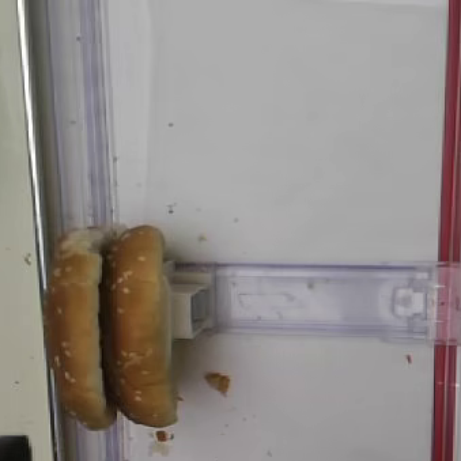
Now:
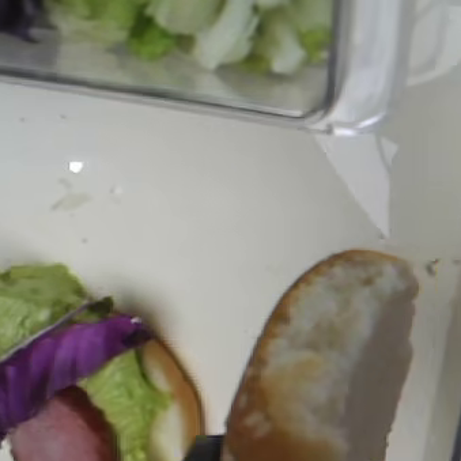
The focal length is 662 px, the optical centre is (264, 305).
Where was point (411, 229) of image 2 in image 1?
[12, 237]
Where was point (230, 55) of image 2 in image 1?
out of view
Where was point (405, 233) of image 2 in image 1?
[10, 240]
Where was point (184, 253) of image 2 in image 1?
out of view
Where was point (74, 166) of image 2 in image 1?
out of view
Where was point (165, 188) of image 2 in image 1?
out of view
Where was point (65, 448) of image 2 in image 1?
out of view
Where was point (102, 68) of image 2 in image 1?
out of view
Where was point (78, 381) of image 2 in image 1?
out of view
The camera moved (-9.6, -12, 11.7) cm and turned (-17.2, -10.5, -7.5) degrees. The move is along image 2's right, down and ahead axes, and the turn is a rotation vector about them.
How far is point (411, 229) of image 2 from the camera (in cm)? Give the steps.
Match in image 1: (12, 237)
Lens distortion: small
With the camera's turn undone = (12, 237) rotated by (17.2, 10.5, 7.5) degrees = (153, 6)
Disparity in x = 153 - 411 = -258 px
Pixels from centre = 153 - 264 = -111 px
Depth = (focal length × move right - pixels from centre × move ahead) / disparity = (662 × (-9.6) - (-111) × 11.7) / (-258) = (-6355.2 - (-1298.7)) / (-258) = -5056.5 / (-258) = 19.6 cm
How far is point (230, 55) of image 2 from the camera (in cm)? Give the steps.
Match in image 1: out of view, so can't triangulate
Depth by eye ≈ 16.8 cm
